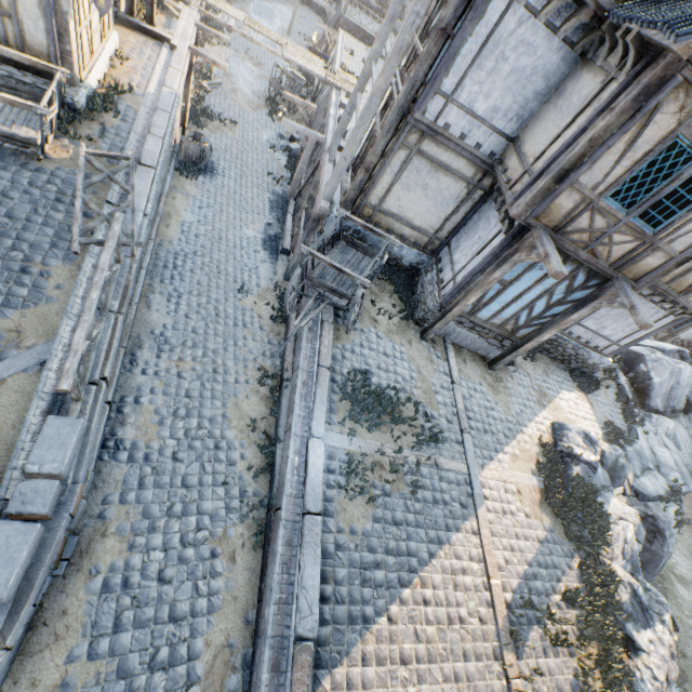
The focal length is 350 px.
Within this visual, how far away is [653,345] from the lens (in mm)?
15727

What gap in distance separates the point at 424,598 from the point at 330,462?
2.89 metres

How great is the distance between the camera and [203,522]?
618 cm

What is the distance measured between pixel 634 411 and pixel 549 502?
7.56 metres

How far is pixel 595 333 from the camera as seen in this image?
1206 centimetres

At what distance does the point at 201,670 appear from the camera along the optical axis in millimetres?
4938

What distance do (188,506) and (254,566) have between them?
1.58 meters

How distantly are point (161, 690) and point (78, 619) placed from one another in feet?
4.90

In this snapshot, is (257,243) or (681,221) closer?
(681,221)

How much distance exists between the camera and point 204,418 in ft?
24.6

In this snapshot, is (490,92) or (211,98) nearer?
(490,92)

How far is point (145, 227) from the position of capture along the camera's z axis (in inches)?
305

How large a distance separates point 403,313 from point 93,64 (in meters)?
10.8

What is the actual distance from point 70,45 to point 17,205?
433cm

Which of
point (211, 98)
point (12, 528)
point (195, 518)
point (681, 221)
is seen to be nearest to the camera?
point (12, 528)

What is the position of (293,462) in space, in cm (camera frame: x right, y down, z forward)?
(-97, 215, 641)

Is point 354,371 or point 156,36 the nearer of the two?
point 354,371

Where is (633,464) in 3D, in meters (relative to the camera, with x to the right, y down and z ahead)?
(9.34, 3.85, 11.26)

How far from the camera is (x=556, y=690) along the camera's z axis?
6.42 metres

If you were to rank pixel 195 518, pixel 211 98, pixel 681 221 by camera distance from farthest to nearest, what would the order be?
pixel 211 98 > pixel 681 221 > pixel 195 518

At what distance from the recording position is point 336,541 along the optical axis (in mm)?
6051

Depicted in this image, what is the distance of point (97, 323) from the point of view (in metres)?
5.96

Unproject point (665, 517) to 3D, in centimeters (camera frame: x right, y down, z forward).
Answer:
(966, 518, 1046)
